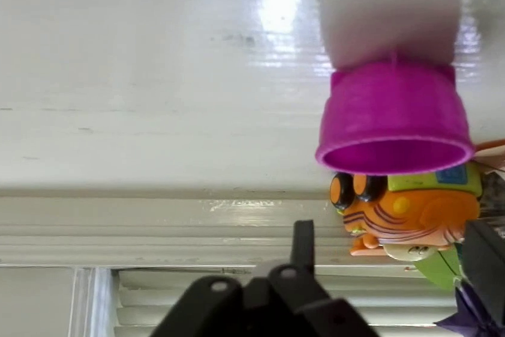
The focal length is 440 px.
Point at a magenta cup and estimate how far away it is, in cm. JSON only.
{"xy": [395, 112], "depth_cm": 14.3}
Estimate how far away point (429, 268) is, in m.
0.400
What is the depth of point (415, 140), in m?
0.184
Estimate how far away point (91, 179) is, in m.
0.380
